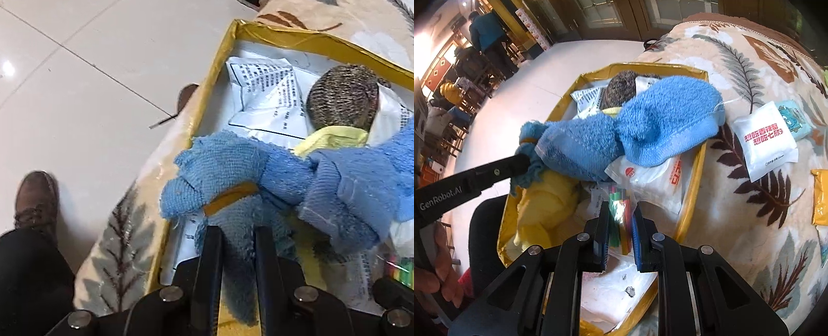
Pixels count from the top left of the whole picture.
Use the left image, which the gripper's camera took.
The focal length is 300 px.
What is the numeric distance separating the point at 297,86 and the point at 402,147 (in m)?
0.083

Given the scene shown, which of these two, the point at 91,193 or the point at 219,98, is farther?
the point at 91,193

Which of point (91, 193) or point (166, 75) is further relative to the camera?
point (166, 75)

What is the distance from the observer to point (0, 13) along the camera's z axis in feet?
2.379

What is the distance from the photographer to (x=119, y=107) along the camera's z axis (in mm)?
667

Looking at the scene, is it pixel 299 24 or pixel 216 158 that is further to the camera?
pixel 299 24

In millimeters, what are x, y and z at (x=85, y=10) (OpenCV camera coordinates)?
(-371, -455, 758)

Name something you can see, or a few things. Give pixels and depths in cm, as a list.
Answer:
- blue towel (365, 179): 13.6 cm

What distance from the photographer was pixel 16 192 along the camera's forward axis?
56.7 cm

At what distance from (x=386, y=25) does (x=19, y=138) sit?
28.71 inches

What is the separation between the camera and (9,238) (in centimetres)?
32.4

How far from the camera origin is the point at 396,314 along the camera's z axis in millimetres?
63

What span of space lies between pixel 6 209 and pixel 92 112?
29.6 centimetres

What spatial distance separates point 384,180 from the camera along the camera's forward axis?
0.466ft

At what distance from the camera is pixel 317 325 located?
65 mm

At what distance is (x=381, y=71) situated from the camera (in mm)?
202

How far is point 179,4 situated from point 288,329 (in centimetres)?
91.0

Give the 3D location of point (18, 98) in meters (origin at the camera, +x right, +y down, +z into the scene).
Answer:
(-0.476, -0.167, 0.639)
